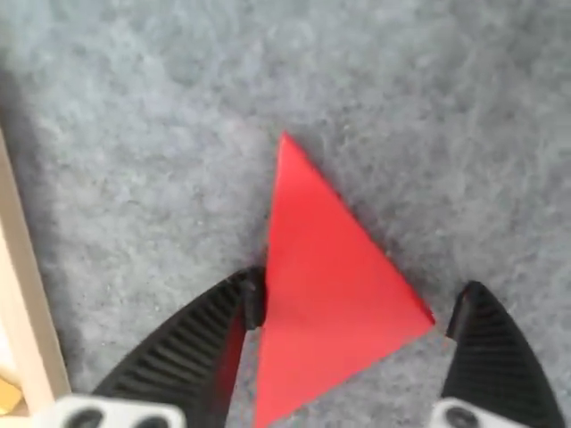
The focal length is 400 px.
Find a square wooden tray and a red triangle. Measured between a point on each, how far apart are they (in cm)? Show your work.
Square wooden tray: pixel (30, 354), depth: about 11.9 cm
Red triangle: pixel (343, 309), depth: about 11.4 cm
Gap in the image plane: about 9.2 cm
Depth gap = 11.9 - 11.4 = 0.5 cm
Distance = sqrt(gap in the image plane^2 + depth gap^2) = sqrt(9.2^2 + 0.5^2) = 9.2 cm
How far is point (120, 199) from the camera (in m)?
0.11
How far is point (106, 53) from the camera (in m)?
0.10
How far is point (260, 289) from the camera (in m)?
0.11
